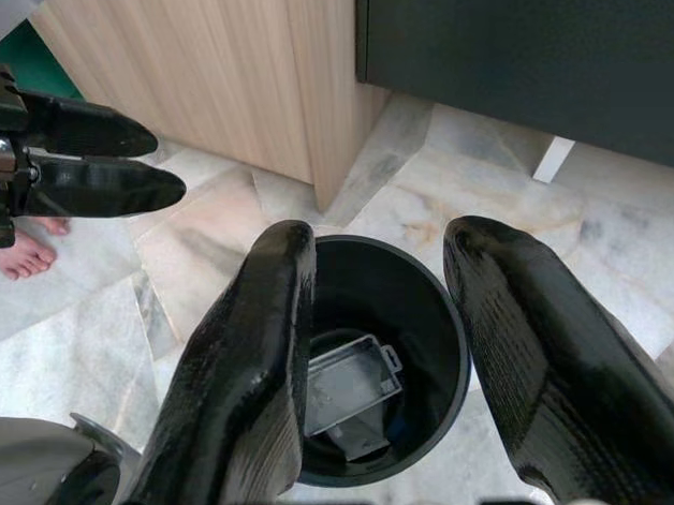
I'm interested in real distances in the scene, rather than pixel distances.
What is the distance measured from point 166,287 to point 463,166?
64.3cm

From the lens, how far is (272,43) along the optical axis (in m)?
0.56

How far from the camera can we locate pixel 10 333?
0.80 m

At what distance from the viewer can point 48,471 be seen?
308 millimetres

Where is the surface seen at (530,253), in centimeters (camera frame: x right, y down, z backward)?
(3.2, 0.0, -7.1)

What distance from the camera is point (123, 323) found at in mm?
793

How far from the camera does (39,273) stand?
0.85m

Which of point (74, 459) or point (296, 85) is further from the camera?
point (296, 85)

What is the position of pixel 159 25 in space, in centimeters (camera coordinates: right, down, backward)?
(-25.8, -33.0, -62.0)

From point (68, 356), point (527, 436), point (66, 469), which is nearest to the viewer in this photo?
point (527, 436)

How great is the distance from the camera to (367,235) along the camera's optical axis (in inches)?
33.44

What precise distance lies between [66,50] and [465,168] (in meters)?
0.80

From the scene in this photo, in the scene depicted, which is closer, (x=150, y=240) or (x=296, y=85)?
(x=296, y=85)

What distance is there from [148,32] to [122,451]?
0.58 meters

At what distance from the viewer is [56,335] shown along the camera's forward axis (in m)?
0.79

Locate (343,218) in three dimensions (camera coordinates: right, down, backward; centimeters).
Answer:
(1.3, -6.9, -87.0)

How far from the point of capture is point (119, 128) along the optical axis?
0.23m

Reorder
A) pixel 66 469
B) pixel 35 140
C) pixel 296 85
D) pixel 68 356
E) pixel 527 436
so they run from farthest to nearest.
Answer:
pixel 68 356 > pixel 296 85 > pixel 66 469 > pixel 35 140 > pixel 527 436

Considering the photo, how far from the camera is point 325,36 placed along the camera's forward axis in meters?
0.59

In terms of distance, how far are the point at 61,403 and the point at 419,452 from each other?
0.63 meters

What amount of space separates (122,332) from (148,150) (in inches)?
25.03

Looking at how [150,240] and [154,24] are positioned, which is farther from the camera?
[150,240]

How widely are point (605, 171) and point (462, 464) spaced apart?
65.0 cm
